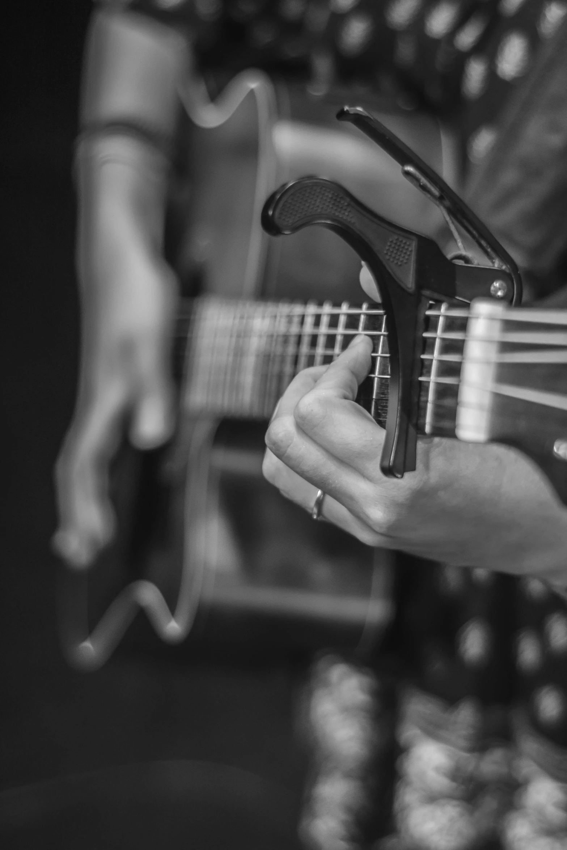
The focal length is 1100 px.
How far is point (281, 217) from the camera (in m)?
0.380
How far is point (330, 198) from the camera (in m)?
0.383
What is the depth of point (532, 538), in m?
0.442
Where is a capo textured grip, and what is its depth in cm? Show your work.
Pixel: (311, 205)
Edges: (275, 212), (347, 200)
Size in pixels = √((347 - 275)² + (212 - 200)²) = 73 px
Real size ≈ 2.5 cm
Distance from the camera = focal length × real size / size in pixels = 1100 × 2.5 / 73 = 37.7 cm
